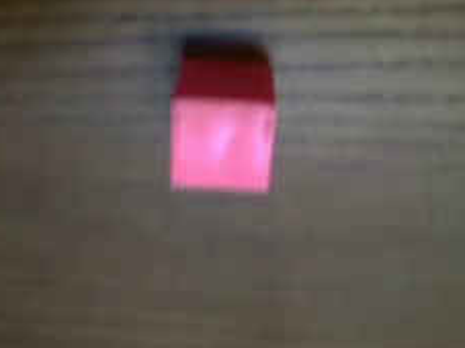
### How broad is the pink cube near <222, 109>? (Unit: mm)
I'd estimate 24 millimeters.

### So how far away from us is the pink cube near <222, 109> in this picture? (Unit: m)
I'd estimate 0.16 meters.

